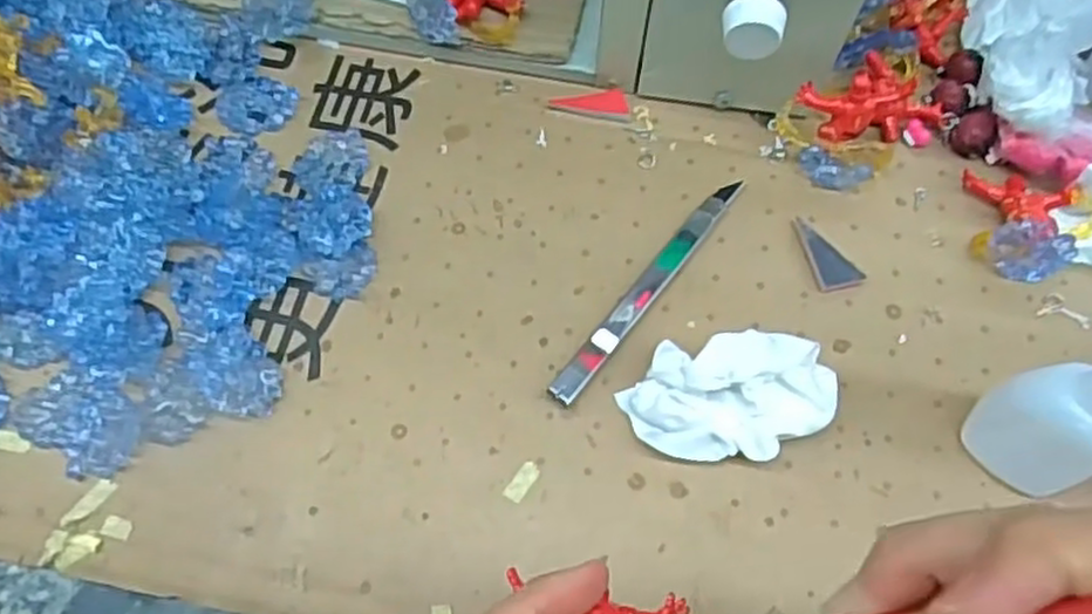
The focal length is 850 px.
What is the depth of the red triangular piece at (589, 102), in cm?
41.7
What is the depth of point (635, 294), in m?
0.372
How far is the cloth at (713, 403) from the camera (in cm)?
34.1
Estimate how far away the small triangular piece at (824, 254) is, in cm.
38.6
